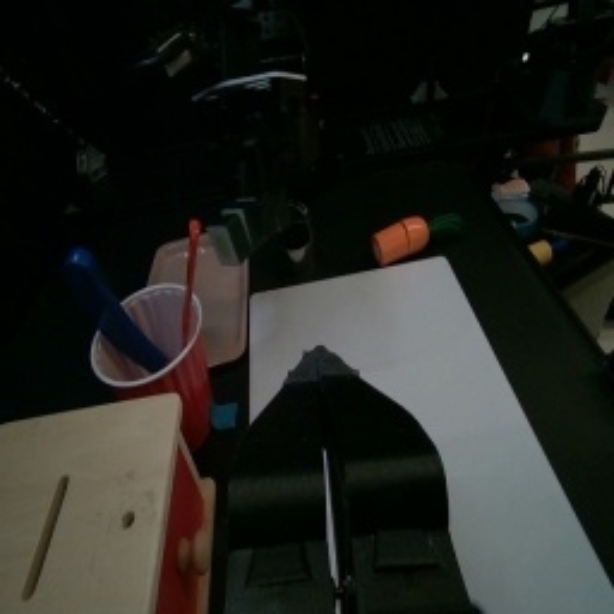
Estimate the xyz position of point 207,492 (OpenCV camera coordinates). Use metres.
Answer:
(-0.082, 0.112, 0.298)

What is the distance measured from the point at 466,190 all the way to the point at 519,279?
163 mm

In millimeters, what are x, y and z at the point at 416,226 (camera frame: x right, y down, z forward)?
(133, -76, 460)

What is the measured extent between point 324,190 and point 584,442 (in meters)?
0.424

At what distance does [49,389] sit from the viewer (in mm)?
414

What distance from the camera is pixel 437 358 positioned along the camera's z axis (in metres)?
0.369

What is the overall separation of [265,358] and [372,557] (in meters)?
0.332

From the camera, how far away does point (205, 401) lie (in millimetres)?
328

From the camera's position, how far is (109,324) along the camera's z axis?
0.288 metres

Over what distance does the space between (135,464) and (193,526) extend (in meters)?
0.061

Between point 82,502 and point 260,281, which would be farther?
point 260,281

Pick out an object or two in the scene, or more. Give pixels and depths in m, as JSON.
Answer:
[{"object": "blue knife", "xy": [92, 293], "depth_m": 0.269}]

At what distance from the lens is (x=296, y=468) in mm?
84

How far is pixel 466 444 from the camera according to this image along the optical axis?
1.019 ft

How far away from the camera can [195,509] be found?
0.270 meters

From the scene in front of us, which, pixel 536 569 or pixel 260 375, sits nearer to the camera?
pixel 536 569

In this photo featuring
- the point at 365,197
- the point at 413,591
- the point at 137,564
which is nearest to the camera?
the point at 413,591

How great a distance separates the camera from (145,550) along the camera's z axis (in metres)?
0.195
